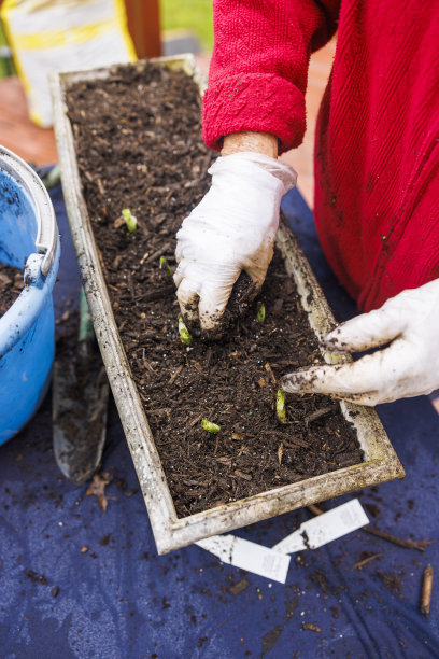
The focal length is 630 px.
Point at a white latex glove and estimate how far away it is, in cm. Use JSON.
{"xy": [230, 234], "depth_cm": 58.8}
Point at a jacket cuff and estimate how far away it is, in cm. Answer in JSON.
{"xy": [253, 109], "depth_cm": 59.0}
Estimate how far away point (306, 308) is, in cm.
65.0
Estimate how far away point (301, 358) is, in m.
0.620
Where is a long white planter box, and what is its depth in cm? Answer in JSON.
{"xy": [129, 395], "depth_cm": 56.0}
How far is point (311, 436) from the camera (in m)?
0.583
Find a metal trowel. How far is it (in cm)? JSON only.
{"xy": [81, 406], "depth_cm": 70.7}
